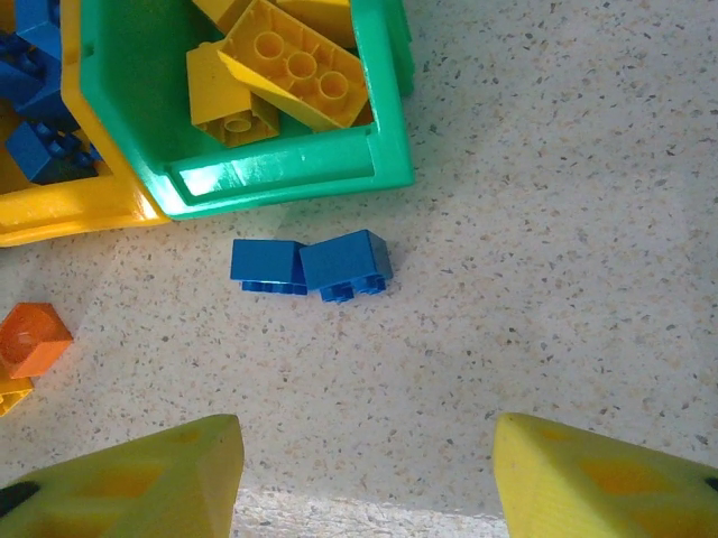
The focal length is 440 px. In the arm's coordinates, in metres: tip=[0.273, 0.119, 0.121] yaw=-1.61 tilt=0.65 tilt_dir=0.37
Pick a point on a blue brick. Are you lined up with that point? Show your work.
Blue brick: pixel (267, 263)
Where the gripper would land if lowered straight down: (436, 379)
Offset right in the image ≈ -0.069 m
Offset up in the image ≈ 0.051 m
Image right, in the arm's axes = (cos(yaw), sin(yaw)) = (cos(-1.61), sin(-1.61)) = (-0.039, -0.999)
Image up, in the arm's axes = (-sin(yaw), cos(yaw)) = (0.999, -0.039)
Move = offset right × image right + offset up × image up = -0.069 × (-0.039, -0.999) + 0.051 × (0.999, -0.039) = (0.054, 0.067) m
Target = tip + move = (0.273, 0.119) + (0.054, 0.067) = (0.327, 0.186) m
Length of the move = √(0.054² + 0.067²) = 0.086 m
Lined up (within 0.02 m)? 0.086 ≥ 0.02, so no
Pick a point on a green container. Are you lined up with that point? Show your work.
Green container: pixel (136, 39)
Where the gripper would land if lowered straight down: (436, 379)
Offset right in the image ≈ -0.115 m
Offset up in the image ≈ 0.147 m
Image right, in the arm's axes = (cos(yaw), sin(yaw)) = (cos(-1.61), sin(-1.61)) = (-0.039, -0.999)
Image up, in the arm's axes = (-sin(yaw), cos(yaw)) = (0.999, -0.039)
Move = offset right × image right + offset up × image up = -0.115 × (-0.039, -0.999) + 0.147 × (0.999, -0.039) = (0.151, 0.109) m
Target = tip + move = (0.273, 0.119) + (0.151, 0.109) = (0.424, 0.228) m
Length of the move = √(0.151² + 0.109²) = 0.186 m
Lined up (within 0.02 m)? 0.186 ≥ 0.02, so no
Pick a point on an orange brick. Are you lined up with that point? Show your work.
Orange brick: pixel (36, 336)
Where the gripper would land if lowered straight down: (436, 379)
Offset right in the image ≈ -0.234 m
Offset up in the image ≈ 0.020 m
Image right, in the arm's axes = (cos(yaw), sin(yaw)) = (cos(-1.61), sin(-1.61)) = (-0.039, -0.999)
Image up, in the arm's axes = (-sin(yaw), cos(yaw)) = (0.999, -0.039)
Move = offset right × image right + offset up × image up = -0.234 × (-0.039, -0.999) + 0.020 × (0.999, -0.039) = (0.029, 0.233) m
Target = tip + move = (0.273, 0.119) + (0.029, 0.233) = (0.302, 0.352) m
Length of the move = √(0.029² + 0.233²) = 0.235 m
Lined up (within 0.02 m)? 0.235 ≥ 0.02, so no
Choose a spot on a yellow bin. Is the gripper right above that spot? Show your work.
Yellow bin: pixel (113, 198)
Where the gripper would land if lowered straight down: (436, 379)
Offset right in the image ≈ -0.144 m
Offset up in the image ≈ 0.085 m
Image right, in the arm's axes = (cos(yaw), sin(yaw)) = (cos(-1.61), sin(-1.61)) = (-0.039, -0.999)
Image up, in the arm's axes = (-sin(yaw), cos(yaw)) = (0.999, -0.039)
Move = offset right × image right + offset up × image up = -0.144 × (-0.039, -0.999) + 0.085 × (0.999, -0.039) = (0.091, 0.141) m
Target = tip + move = (0.273, 0.119) + (0.091, 0.141) = (0.364, 0.260) m
Length of the move = √(0.091² + 0.141²) = 0.168 m
Lined up (within 0.02 m)? 0.168 ≥ 0.02, so no
